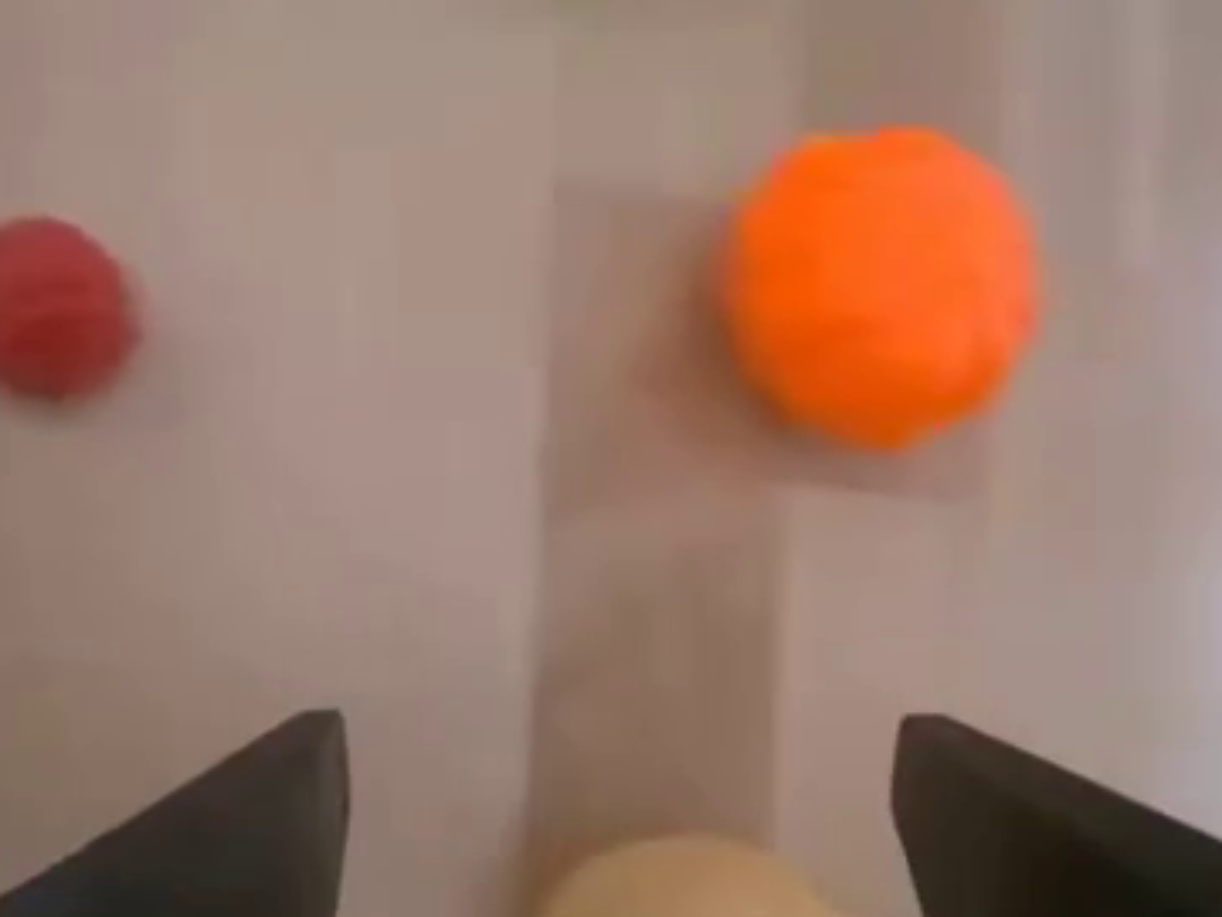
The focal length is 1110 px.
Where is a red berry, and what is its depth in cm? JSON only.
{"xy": [42, 307], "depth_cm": 13.7}
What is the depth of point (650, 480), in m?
0.191
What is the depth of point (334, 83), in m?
0.175
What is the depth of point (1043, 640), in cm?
22.2
